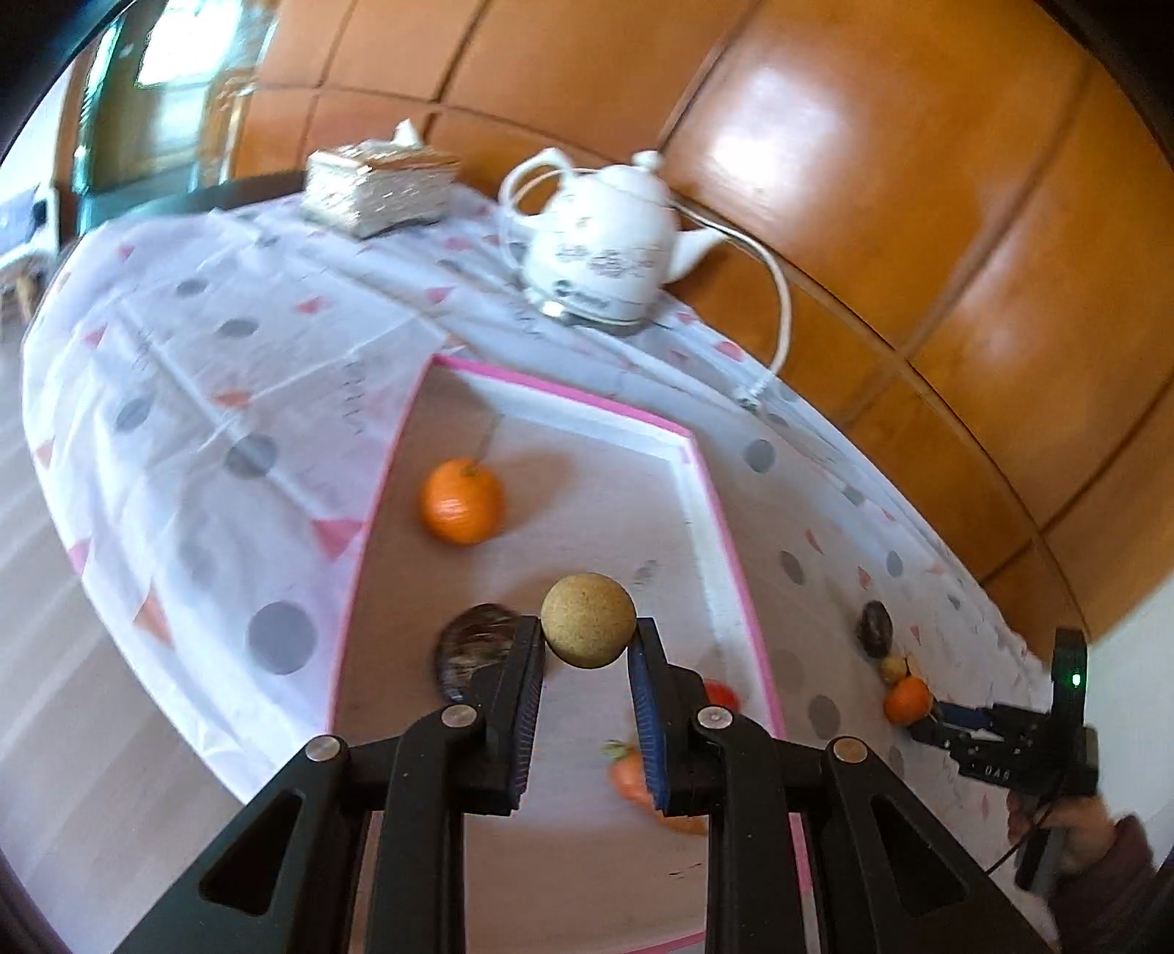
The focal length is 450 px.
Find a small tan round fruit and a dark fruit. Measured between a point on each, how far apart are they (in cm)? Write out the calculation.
Small tan round fruit: pixel (588, 621), depth ≈ 10.8 cm
Dark fruit: pixel (469, 649), depth ≈ 15.7 cm
Offset in the image plane ≈ 4.9 cm
Depth offset = 15.7 − 10.8 = 4.9 cm
Total distance = √(offset in the image plane² + depth offset²) = √(4.9² + 4.9²) = 6.9 cm
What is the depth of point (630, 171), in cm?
35.4
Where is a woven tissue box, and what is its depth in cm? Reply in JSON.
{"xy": [378, 187], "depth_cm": 36.2}
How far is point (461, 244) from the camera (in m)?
0.462
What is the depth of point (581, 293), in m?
0.407
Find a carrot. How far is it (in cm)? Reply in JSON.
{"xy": [630, 778], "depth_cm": 15.4}
